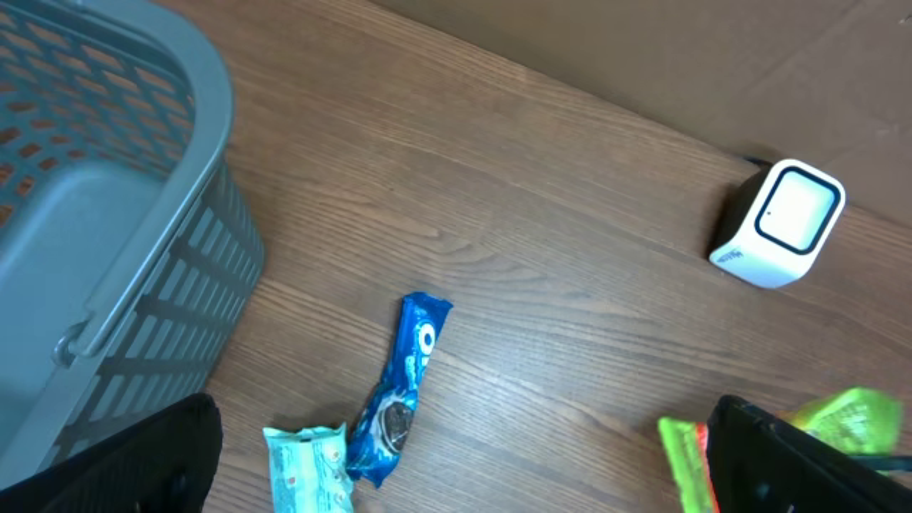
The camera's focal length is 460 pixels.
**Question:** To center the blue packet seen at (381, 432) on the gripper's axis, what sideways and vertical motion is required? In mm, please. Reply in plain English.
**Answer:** To center the blue packet seen at (381, 432) on the tool axis, the gripper moves 73 millimetres to the left and 262 millimetres down.

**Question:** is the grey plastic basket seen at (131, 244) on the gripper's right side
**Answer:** No.

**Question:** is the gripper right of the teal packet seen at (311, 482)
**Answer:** Yes.

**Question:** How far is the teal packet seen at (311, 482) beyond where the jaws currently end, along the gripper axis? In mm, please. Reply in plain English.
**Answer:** Looking down the gripper's axis, the fingertips are behind the teal packet seen at (311, 482) by 208 millimetres.

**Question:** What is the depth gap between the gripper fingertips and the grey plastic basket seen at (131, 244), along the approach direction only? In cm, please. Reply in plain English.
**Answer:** Measured along the approach axis, the fingertips are short of the grey plastic basket seen at (131, 244) by 12.5 centimetres.

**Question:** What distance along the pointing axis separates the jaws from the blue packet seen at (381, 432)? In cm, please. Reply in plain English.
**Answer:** The axial distance from the jaws to the blue packet seen at (381, 432) is 24.3 centimetres.

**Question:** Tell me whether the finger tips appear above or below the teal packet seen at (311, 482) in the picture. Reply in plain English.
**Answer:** The finger tips appear above the teal packet seen at (311, 482) in the picture.

